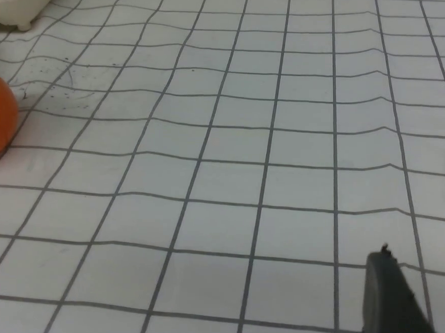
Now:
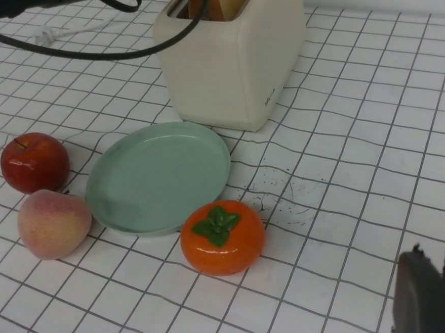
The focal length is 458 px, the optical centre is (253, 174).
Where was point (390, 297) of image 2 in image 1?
[203, 160]
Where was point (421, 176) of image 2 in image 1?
[236, 49]
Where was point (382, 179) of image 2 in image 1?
[190, 56]
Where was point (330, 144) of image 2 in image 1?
[125, 32]
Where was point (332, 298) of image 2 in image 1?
[123, 175]
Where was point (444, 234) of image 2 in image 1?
[266, 94]
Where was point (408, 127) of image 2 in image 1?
[218, 13]
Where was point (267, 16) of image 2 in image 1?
out of view
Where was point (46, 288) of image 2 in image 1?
out of view
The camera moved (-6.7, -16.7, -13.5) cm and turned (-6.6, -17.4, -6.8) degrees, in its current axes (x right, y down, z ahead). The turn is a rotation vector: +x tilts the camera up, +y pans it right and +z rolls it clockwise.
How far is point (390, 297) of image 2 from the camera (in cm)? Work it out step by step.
In image 1: (203, 160)
Lens distortion: small
Without the rotation = (203, 160) rotated by (6.6, 17.4, 6.8) degrees = (349, 108)
Shift in y = 108 − 297 = -189 px
Pixels from centre = 108 − 174 = -66 px
Depth = (focal length × move down − pixels from centre × move ahead) ÷ shift = (458 × (-16.7) − (-66) × (-13.5)) ÷ (-189) = (-7648.6 − 891) ÷ (-189) = -8539.6 ÷ (-189) = 45.2 cm
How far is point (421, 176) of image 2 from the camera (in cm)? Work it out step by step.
In image 1: (236, 49)
Lens distortion: small
Without the rotation = (236, 49) rotated by (6.6, 17.4, 6.8) degrees = (400, -9)
Shift in y = -9 − 176 = -185 px
Pixels from centre = -9 − 174 = -183 px
Depth = (focal length × move down − pixels from centre × move ahead) ÷ shift = (458 × (-16.7) − (-183) × (-13.5)) ÷ (-185) = (-7648.6 − 2470.5) ÷ (-185) = -10119.1 ÷ (-185) = 54.7 cm
